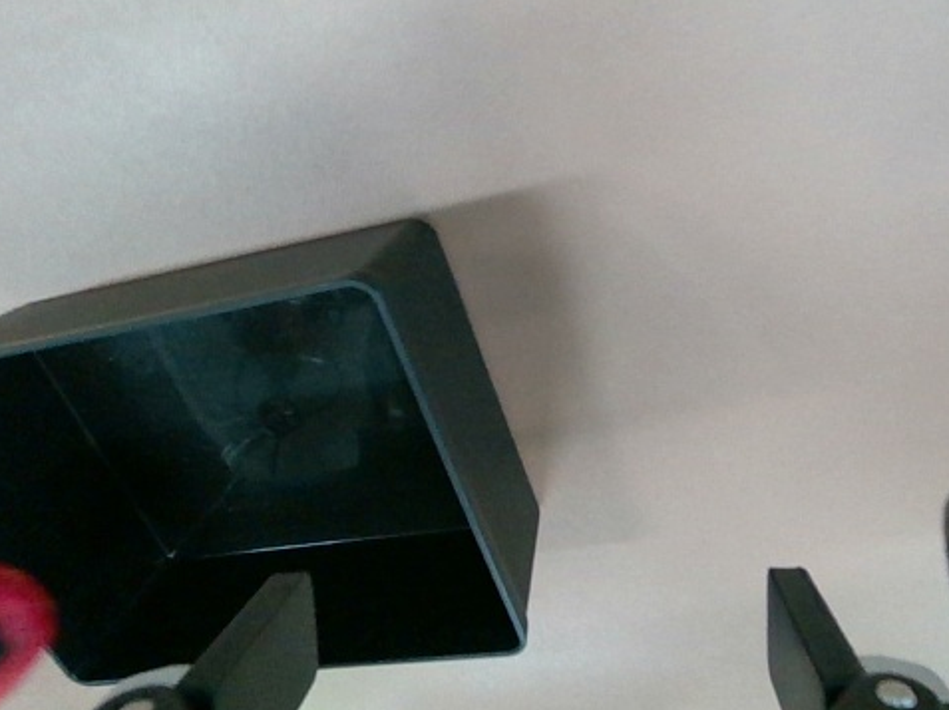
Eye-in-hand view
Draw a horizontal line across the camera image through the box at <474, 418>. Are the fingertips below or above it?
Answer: Below.
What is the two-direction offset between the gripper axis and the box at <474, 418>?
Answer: 2.0 in left, 1.3 in down.
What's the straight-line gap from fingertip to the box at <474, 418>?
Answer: 10.3 in.
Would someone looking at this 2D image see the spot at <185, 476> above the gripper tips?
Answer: Yes.
